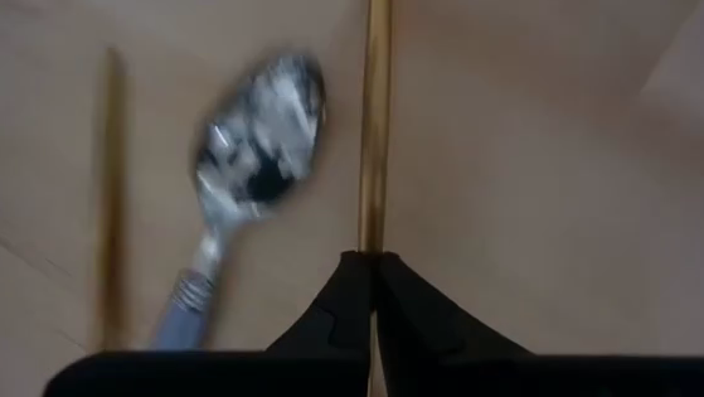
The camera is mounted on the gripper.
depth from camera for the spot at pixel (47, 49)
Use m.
About 0.129 meters
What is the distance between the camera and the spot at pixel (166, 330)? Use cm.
About 12.2 centimeters
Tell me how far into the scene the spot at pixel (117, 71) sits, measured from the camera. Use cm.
About 12.5 centimeters
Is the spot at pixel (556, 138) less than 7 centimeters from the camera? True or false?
False
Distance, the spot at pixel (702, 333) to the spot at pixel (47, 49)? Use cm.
About 20.3 centimeters
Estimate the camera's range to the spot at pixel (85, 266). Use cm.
About 12.9 centimeters
